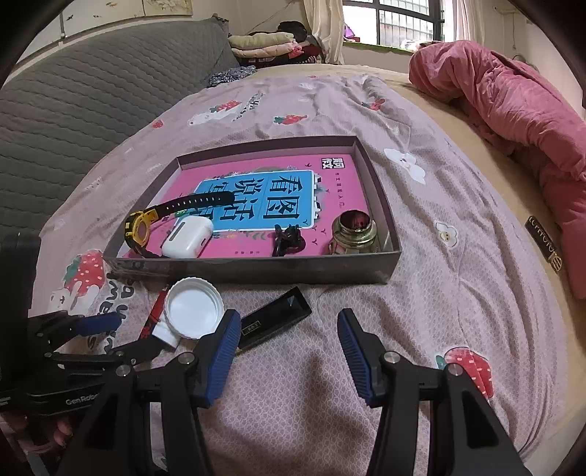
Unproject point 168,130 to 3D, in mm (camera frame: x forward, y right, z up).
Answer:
(505, -354, 364)

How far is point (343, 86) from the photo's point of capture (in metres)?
0.582

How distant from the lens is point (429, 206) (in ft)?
0.730

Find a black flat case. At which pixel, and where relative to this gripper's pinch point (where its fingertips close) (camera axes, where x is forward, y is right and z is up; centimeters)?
[274,318], offset (2.9, -1.3, -0.9)

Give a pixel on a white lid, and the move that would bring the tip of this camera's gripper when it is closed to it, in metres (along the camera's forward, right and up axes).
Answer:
(192,311), offset (0.038, -0.081, -0.008)

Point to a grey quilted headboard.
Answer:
(91, 102)

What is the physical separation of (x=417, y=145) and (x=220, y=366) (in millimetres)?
427

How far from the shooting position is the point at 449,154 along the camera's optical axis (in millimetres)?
276

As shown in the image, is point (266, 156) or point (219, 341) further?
point (266, 156)

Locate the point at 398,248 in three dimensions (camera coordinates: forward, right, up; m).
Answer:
(0.155, 0.081, 0.006)

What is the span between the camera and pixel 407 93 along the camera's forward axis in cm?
61.9

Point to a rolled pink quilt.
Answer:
[512, 121]

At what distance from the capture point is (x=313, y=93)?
52.3 centimetres

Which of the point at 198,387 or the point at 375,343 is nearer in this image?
the point at 198,387

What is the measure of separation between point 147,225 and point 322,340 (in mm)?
238

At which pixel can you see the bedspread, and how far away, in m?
(421, 292), 0.162 m

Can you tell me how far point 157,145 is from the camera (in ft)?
1.475

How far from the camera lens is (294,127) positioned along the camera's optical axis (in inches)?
15.57

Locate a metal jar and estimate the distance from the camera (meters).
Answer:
(355, 228), 0.164 meters

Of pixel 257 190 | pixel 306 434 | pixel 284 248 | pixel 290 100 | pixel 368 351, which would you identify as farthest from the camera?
pixel 290 100

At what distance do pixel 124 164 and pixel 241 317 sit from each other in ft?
1.720

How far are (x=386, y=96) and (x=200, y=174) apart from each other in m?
0.503

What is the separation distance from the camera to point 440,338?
0.462 feet
